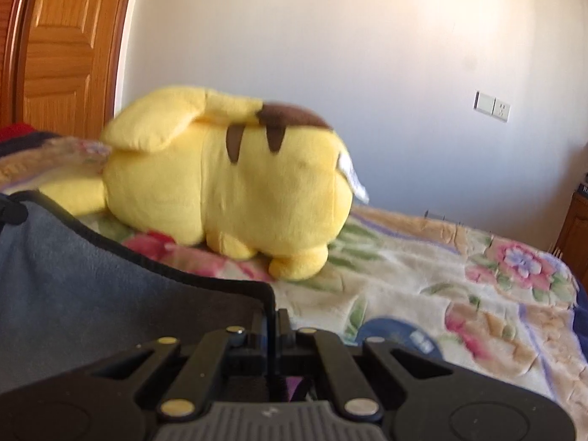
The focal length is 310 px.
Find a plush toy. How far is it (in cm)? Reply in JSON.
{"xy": [247, 176], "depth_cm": 39.1}
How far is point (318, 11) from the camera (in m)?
1.092
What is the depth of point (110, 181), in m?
0.413
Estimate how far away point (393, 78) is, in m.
1.124
